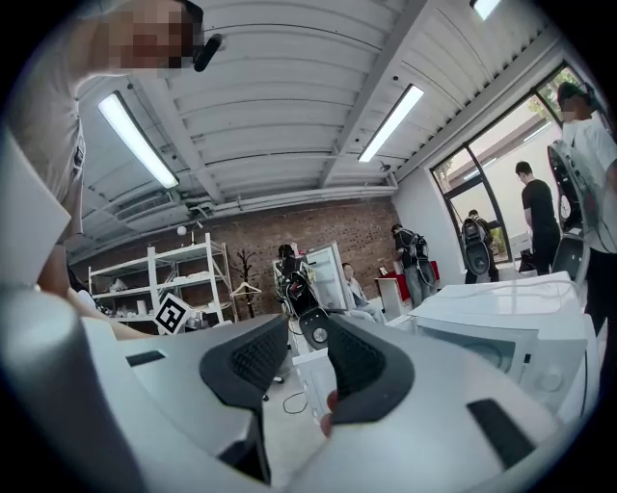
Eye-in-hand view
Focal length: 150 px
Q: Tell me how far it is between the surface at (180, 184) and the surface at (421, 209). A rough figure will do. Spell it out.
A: four hundred seventy centimetres
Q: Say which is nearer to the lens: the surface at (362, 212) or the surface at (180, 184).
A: the surface at (180, 184)
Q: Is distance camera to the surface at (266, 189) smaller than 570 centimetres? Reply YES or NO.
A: YES
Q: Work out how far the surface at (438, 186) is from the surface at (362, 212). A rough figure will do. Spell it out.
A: one hundred seventy-seven centimetres
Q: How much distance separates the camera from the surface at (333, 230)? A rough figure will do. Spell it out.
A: two hundred ninety-one centimetres
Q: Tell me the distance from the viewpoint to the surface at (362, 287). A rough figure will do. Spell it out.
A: two hundred seventy-five centimetres
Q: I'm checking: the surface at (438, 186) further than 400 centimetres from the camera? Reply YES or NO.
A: NO
